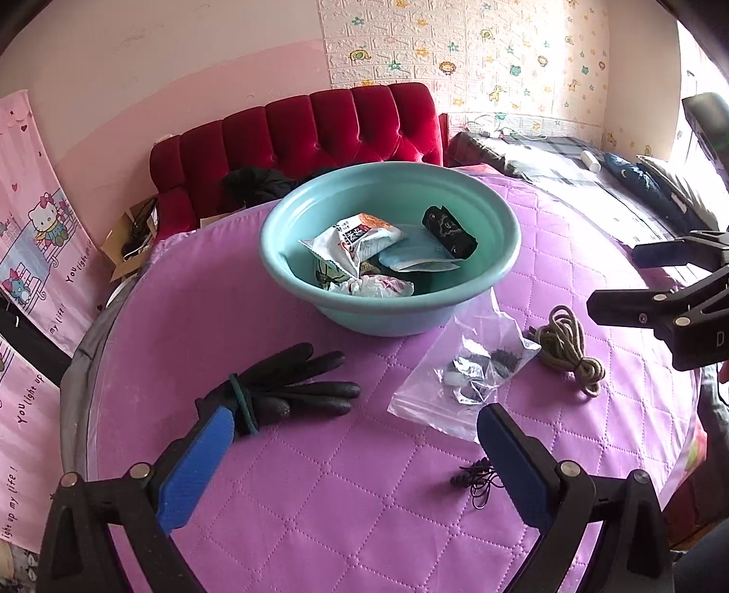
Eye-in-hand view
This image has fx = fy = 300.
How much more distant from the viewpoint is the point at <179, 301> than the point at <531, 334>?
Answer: 0.084 meters
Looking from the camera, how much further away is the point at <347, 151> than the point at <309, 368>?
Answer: 0.844 meters
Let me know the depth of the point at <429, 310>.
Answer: 0.206 meters
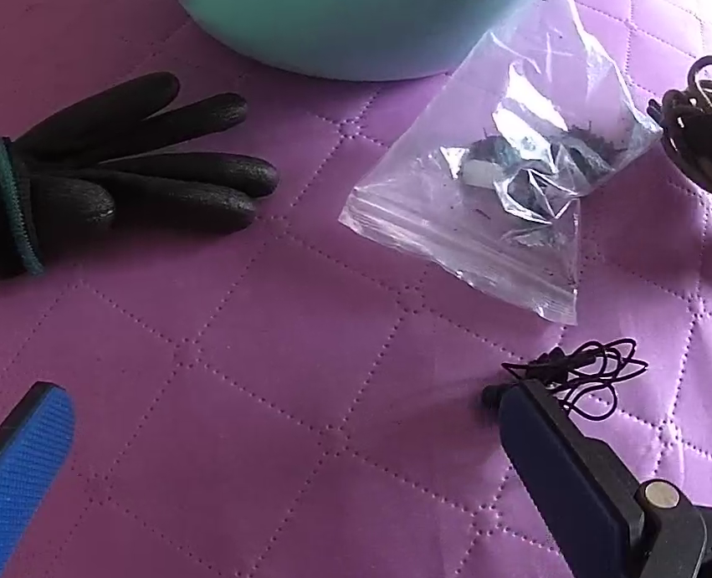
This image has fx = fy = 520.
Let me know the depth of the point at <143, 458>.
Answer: 0.160 meters
